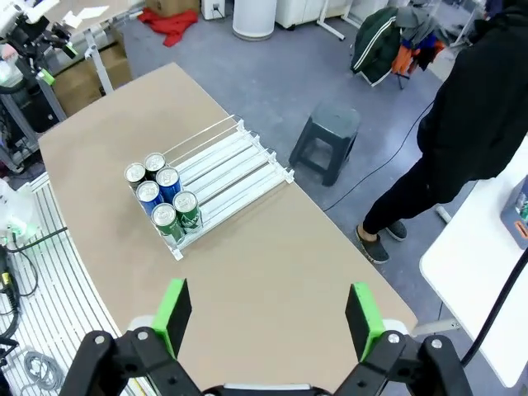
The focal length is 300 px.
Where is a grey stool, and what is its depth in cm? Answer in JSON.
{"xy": [330, 135], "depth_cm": 154.2}
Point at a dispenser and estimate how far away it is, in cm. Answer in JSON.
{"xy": [231, 165], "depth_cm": 81.5}
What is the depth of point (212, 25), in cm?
256.7
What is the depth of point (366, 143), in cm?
205.2
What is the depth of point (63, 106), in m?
1.688
